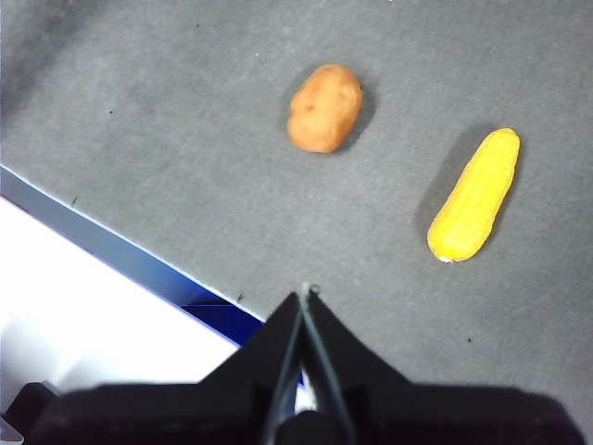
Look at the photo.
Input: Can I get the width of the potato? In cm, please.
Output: A grasp on the potato requires a jaw opening of about 6.2 cm.
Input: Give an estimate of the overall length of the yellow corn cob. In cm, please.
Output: At full length, the yellow corn cob measures close to 13.2 cm.
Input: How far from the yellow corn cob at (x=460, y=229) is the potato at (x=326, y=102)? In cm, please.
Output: The vector from the potato at (x=326, y=102) to the yellow corn cob at (x=460, y=229) has a length of 16.2 cm.
